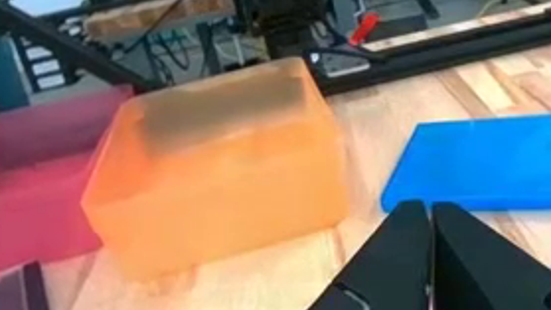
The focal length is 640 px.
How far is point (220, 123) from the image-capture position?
2.322 ft

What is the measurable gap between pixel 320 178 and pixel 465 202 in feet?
0.34

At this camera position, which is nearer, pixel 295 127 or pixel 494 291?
pixel 494 291

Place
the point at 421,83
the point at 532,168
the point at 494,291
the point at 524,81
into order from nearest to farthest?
the point at 494,291 < the point at 532,168 < the point at 524,81 < the point at 421,83

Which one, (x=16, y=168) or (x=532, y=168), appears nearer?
(x=532, y=168)

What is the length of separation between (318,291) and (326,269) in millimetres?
21

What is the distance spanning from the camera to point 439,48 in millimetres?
775

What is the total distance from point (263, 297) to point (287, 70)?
321 millimetres

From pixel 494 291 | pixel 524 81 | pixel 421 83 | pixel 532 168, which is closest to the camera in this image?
pixel 494 291

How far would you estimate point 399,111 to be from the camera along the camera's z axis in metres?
0.65

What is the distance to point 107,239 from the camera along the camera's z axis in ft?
1.51

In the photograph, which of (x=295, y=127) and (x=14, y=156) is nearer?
(x=295, y=127)

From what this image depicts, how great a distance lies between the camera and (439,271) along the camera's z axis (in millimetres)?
86

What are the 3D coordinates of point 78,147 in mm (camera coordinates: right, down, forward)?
(-215, -10, 760)

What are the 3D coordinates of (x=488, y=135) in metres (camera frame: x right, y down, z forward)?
(0.180, -0.017, 0.523)

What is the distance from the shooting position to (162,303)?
44.6 cm

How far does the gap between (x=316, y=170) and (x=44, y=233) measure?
0.23 meters

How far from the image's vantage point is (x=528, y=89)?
0.61 meters

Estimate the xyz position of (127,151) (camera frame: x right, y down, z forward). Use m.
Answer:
(-0.128, -0.004, 0.599)

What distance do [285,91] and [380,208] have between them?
251 mm

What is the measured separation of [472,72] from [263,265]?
1.245 feet

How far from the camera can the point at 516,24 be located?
76.9cm

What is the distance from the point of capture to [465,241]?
85 millimetres
